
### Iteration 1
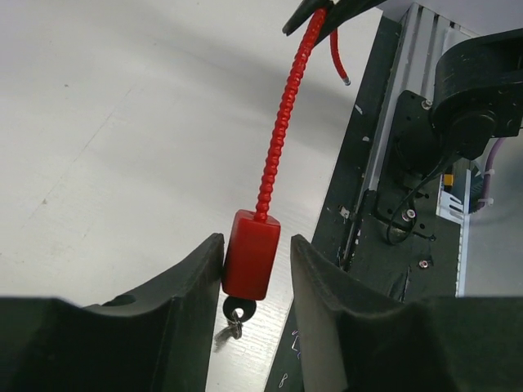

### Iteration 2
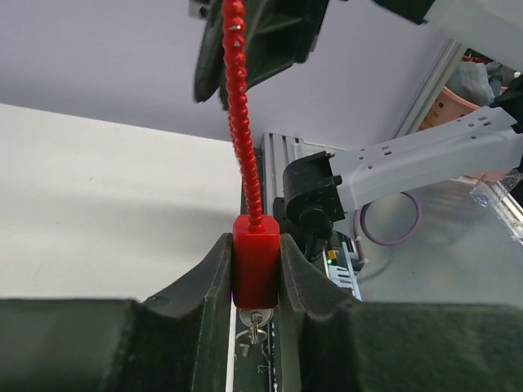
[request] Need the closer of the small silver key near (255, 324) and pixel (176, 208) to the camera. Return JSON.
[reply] {"answer": "small silver key near (255, 324)"}
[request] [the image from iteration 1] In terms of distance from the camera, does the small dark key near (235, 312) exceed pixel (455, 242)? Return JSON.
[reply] {"answer": false}
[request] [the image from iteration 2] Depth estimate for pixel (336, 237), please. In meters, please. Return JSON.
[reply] {"answer_m": 0.514}
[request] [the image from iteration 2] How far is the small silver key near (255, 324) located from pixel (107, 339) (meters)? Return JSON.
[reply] {"answer_m": 0.097}
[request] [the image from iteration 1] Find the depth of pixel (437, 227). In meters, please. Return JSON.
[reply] {"answer_m": 0.353}
